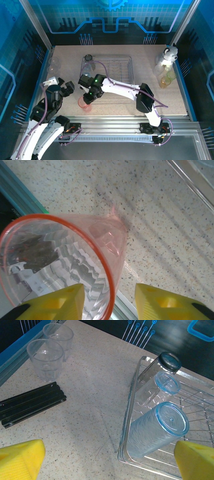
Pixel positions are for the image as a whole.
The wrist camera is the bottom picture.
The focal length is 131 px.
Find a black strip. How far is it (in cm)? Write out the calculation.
Position in the image: (29, 403)
Endpoints: (25, 392), (35, 414)
Apparent span = sqrt((35 - 25)**2 + (414 - 392)**2) = 24 px
Actual span ~ 6.1 cm
Distance = focal length * actual span / apparent span = 131 * 6.1 / 24 = 33.3 cm
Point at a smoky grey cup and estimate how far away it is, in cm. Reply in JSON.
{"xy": [169, 362], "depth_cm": 31.5}
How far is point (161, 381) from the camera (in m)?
0.28
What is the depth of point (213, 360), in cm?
59.6
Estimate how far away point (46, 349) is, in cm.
36.4
